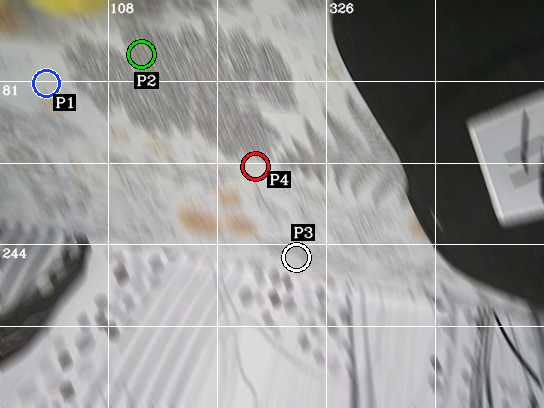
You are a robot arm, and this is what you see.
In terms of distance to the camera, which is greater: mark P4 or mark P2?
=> mark P4
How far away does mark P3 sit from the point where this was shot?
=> about 40.4 centimeters
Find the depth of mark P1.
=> about 30.8 centimeters
